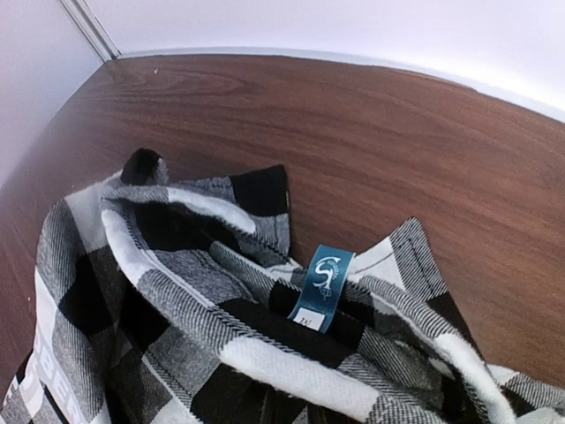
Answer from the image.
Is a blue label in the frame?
yep

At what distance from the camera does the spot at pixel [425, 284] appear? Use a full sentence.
The spot at pixel [425, 284] appears at a camera distance of 0.115 m.

